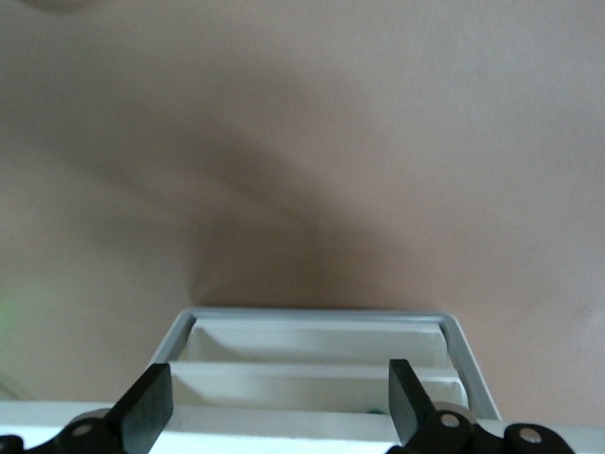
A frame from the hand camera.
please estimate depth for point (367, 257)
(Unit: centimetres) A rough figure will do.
36cm
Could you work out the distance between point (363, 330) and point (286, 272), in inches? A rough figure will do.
4in
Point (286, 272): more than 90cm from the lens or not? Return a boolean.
False
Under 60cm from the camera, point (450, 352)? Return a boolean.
True
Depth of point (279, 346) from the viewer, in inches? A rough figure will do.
15in
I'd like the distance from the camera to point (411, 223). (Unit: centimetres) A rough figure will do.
34cm
